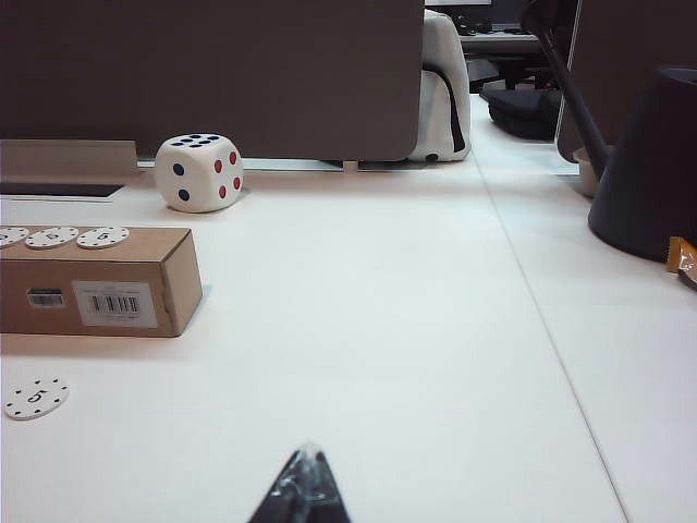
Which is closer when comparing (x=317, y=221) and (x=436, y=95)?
(x=317, y=221)

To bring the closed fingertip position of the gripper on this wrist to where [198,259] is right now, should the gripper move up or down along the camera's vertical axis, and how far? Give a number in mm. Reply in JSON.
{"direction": "up", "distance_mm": 37}

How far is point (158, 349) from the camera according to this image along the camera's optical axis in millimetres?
380

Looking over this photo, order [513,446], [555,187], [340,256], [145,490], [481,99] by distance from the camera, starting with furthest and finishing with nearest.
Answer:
[481,99], [555,187], [340,256], [513,446], [145,490]

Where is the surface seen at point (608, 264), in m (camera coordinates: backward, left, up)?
(-0.498, -0.254, -0.004)

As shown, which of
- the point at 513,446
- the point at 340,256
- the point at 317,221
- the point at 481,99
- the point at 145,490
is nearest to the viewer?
the point at 145,490

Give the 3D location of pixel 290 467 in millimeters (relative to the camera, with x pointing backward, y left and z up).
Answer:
(-281, 36, -118)

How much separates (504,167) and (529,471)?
59.2 centimetres

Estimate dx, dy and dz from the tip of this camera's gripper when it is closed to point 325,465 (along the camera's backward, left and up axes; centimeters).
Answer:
(-18.7, 0.8, -8.0)

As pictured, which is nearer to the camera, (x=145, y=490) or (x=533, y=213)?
(x=145, y=490)

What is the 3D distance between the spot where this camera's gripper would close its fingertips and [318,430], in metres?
0.221

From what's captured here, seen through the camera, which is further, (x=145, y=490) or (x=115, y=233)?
(x=115, y=233)

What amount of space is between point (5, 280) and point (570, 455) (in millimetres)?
412

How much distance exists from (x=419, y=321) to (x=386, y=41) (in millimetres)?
430

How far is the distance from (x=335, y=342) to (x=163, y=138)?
528 mm

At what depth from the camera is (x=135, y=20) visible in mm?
679

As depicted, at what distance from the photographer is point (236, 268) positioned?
0.495 meters

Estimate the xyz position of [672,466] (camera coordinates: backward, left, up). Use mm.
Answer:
(-280, -180, -117)

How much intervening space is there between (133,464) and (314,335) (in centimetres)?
15.6

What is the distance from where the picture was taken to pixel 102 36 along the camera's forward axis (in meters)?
0.693

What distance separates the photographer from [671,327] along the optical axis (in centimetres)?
40.1

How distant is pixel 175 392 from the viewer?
1.108ft

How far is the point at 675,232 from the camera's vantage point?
1.582 feet

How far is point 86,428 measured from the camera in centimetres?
30.9

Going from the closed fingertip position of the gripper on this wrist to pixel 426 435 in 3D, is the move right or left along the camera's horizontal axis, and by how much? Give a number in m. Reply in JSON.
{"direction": "right", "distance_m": 0.053}

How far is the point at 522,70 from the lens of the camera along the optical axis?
140.93 inches

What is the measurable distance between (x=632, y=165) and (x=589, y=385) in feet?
0.905
